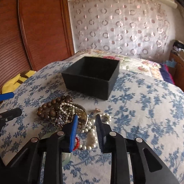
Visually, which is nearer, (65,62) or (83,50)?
(65,62)

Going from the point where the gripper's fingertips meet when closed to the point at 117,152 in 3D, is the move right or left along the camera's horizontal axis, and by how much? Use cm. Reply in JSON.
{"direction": "right", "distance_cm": 2.7}

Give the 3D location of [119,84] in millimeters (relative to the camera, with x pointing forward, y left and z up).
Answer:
(254, -82, 23)

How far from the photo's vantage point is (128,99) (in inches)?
8.14

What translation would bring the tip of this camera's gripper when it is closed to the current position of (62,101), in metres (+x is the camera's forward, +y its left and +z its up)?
(0.052, 0.057, 0.021)

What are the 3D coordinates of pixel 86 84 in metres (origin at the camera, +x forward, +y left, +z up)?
(0.200, 0.012, 0.018)

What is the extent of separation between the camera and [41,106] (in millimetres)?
210

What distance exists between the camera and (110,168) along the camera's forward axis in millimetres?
98

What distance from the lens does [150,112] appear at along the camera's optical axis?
0.17m

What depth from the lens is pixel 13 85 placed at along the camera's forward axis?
44.6cm

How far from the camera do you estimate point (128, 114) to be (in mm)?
175

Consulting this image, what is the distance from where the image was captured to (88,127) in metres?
0.16

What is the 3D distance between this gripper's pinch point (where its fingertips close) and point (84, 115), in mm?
38

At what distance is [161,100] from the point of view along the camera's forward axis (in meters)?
0.19

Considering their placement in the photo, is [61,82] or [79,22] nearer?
[61,82]

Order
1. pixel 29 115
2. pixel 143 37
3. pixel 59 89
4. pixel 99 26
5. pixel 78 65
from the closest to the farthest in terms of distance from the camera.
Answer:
pixel 29 115, pixel 59 89, pixel 78 65, pixel 143 37, pixel 99 26

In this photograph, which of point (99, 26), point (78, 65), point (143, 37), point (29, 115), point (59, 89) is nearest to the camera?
point (29, 115)

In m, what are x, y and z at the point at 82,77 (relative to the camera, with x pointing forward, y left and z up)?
(0.192, 0.020, 0.032)

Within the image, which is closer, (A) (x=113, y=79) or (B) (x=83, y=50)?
(A) (x=113, y=79)

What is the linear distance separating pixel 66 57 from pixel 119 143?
1443 mm

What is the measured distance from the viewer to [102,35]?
1.75 metres

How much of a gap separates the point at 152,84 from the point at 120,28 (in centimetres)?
191.2

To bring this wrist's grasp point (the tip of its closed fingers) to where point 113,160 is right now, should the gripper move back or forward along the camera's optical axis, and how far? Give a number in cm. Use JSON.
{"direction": "back", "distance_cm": 8.1}

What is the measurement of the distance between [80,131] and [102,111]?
67mm

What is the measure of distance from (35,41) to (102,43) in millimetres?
1613

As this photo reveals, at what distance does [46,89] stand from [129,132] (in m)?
0.27

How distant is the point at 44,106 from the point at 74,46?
95.86 inches
